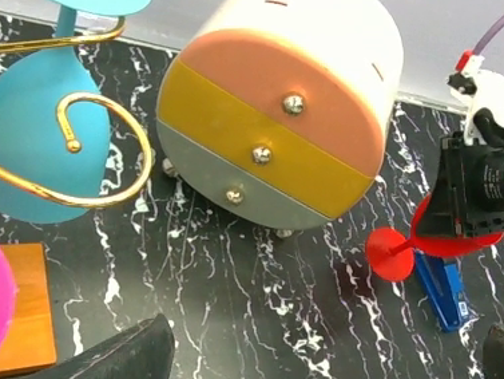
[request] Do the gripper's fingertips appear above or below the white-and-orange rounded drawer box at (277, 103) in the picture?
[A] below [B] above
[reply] A
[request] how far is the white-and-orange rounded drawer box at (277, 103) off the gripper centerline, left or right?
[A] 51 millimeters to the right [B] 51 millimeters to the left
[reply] B
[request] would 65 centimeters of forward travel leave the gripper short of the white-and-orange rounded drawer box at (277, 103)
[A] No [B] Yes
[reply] A
